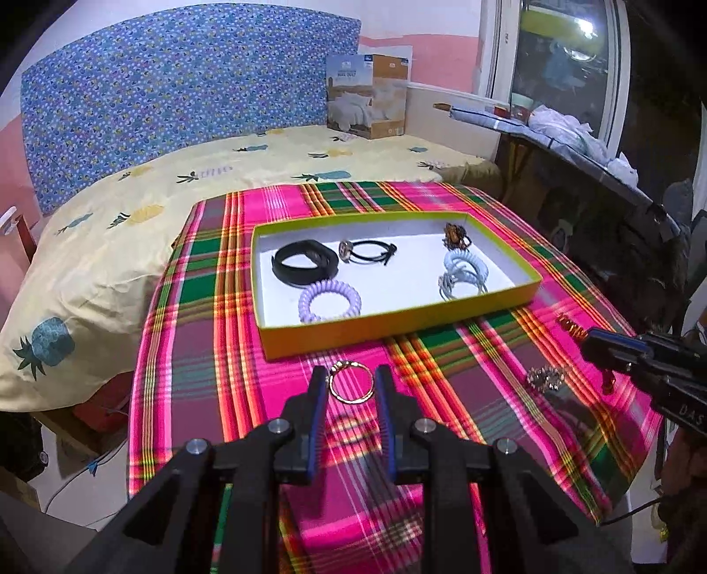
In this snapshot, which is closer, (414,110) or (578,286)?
(578,286)

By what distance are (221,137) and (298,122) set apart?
0.474m

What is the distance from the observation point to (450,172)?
0.894 m

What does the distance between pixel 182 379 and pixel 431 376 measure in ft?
0.593

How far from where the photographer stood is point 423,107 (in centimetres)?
122.4

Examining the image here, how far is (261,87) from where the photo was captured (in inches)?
41.03

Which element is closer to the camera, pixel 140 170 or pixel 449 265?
pixel 449 265

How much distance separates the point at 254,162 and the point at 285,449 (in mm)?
994

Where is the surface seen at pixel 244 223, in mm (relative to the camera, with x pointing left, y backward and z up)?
(141, -333, 107)

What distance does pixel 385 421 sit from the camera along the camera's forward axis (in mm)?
85

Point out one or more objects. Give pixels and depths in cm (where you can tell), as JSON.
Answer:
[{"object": "black band", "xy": [305, 265]}, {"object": "gold bangle", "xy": [351, 382]}, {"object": "lilac spiral tie", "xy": [327, 300]}, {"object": "plaid cloth", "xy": [508, 398], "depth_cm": 17.2}, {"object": "yellow tray", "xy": [398, 325], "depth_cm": 19.9}]

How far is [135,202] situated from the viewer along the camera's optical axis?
585 millimetres

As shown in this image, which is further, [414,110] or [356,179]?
[414,110]

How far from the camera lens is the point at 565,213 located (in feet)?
3.285

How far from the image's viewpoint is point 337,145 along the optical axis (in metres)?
1.085

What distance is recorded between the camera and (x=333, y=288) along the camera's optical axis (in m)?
0.237

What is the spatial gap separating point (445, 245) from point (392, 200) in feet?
0.478

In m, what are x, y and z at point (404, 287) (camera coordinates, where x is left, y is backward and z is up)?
(-0.052, -0.255, 0.015)
